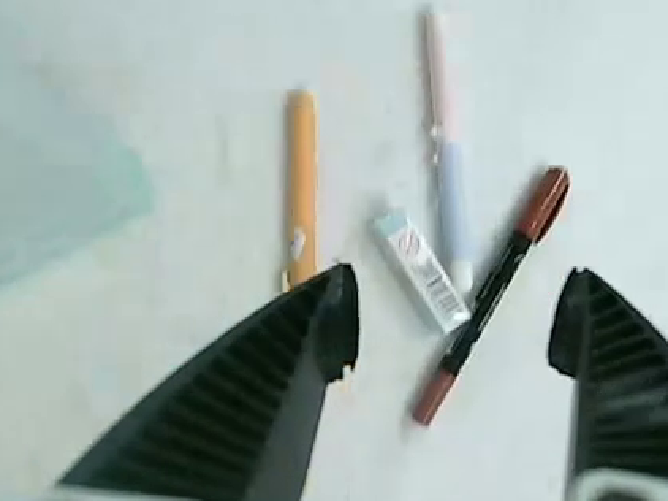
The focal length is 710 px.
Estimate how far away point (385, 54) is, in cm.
35.9
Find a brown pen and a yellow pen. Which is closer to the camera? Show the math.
Brown pen: at (545, 205), depth ≈ 37.4 cm
Yellow pen: at (306, 110), depth ≈ 34.0 cm
Compare the depths: 34.0 < 37.4
Closer: yellow pen
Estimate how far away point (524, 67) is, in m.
0.385
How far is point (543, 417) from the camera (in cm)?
36.4
